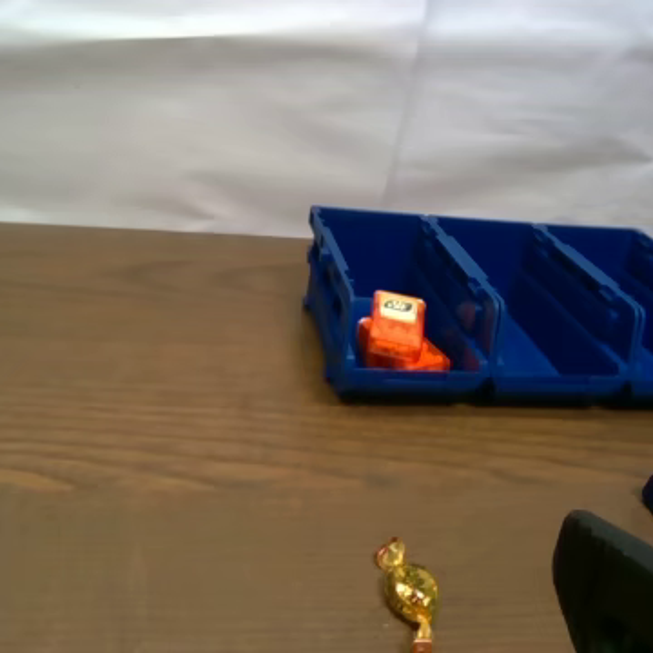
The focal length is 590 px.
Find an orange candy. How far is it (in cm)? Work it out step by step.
Position in the image: (396, 334)
Opposite edges: (371, 322), (422, 332)
Size in the image = √((422 - 371)² + (332 - 322)²) = 52 px
Physical size ≈ 3.5 cm
Distance = focal length × physical size / size in the image = 590 × 3.5 / 52 = 39.7 cm
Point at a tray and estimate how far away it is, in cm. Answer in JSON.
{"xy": [545, 272], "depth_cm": 47.3}
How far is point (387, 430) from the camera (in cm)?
37.5
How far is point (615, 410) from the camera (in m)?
0.419
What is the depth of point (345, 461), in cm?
34.9
